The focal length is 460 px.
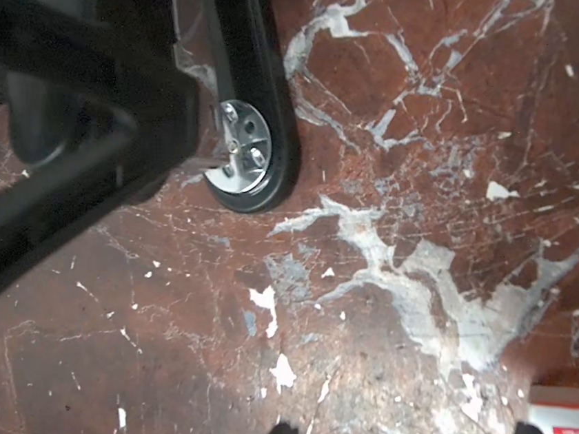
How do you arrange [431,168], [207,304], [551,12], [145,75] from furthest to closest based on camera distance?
[207,304] > [431,168] > [551,12] > [145,75]

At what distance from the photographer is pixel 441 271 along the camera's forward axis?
5.31 inches

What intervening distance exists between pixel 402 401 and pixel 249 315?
0.061m

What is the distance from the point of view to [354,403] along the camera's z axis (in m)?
0.156

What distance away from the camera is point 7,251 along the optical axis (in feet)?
0.258

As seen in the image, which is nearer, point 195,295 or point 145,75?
point 145,75

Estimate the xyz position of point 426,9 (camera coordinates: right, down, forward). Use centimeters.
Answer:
(4.0, -5.8, 13.0)

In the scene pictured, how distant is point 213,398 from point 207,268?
4.5cm

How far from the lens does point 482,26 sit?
0.397 feet

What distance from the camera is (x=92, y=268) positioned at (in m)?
0.221

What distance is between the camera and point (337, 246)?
0.507 ft

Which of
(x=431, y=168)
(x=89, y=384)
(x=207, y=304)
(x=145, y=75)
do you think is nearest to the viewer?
(x=145, y=75)

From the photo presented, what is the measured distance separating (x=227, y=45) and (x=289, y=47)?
21mm

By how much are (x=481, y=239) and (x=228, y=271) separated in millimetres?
93

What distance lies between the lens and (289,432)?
0.317 feet

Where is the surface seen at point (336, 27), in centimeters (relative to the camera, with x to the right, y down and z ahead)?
(1.5, -5.7, 14.7)

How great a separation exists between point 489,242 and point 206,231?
4.09 inches

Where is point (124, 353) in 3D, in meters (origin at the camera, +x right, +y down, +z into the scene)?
(-0.063, 0.051, 0.214)

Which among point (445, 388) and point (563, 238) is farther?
point (445, 388)

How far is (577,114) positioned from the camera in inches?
4.31

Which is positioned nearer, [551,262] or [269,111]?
[551,262]

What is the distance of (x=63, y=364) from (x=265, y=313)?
0.110 metres

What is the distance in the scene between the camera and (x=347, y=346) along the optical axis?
0.156 m
